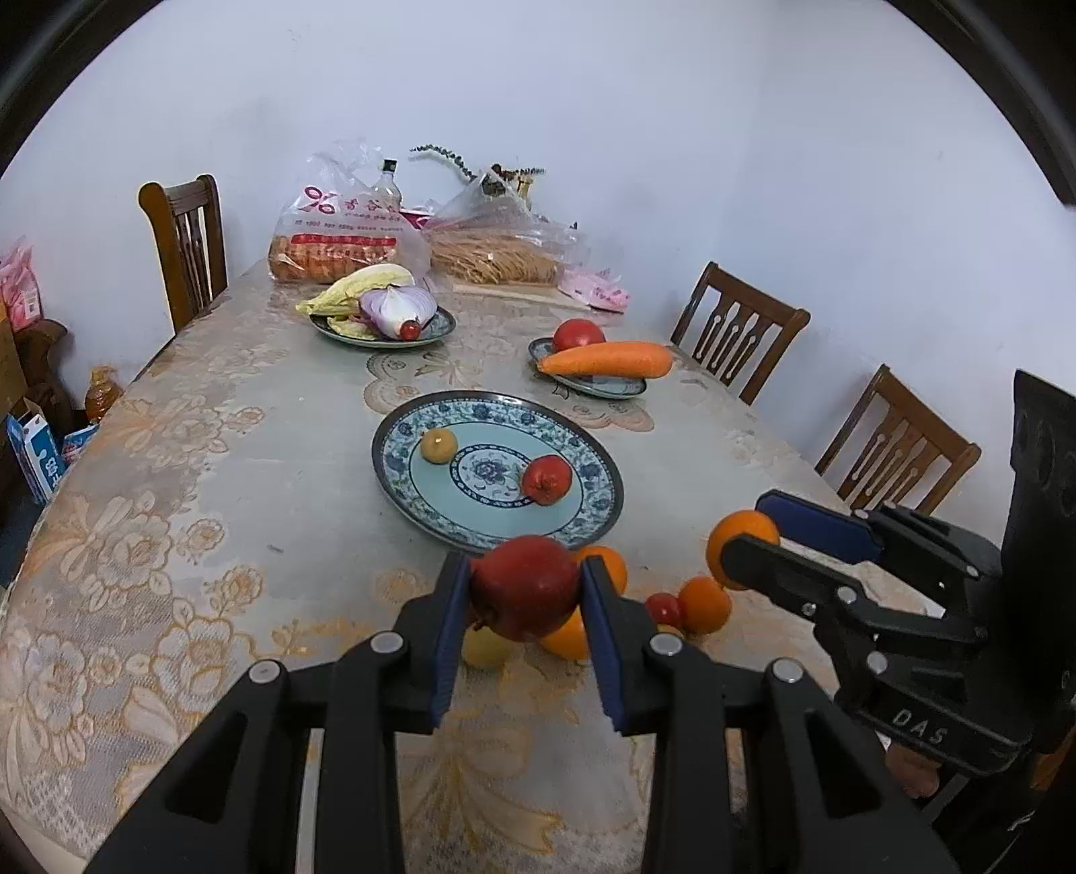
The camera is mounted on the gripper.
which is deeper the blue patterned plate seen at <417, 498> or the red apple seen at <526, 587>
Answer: the blue patterned plate
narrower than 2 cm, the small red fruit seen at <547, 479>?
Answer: no
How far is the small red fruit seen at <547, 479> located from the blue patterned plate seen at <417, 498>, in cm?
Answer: 8.1 cm
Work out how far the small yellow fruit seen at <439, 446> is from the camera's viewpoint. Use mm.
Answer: 267 mm
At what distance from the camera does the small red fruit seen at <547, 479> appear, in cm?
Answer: 25.9 cm
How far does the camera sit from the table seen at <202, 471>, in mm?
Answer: 217 mm
